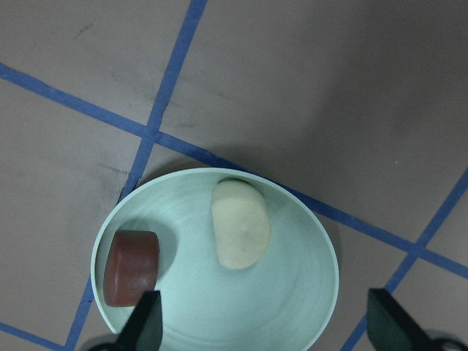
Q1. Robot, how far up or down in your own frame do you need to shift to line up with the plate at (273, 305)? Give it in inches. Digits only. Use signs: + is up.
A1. -2.8

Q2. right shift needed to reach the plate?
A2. yes

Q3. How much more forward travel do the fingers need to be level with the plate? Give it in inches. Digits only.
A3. 5.3

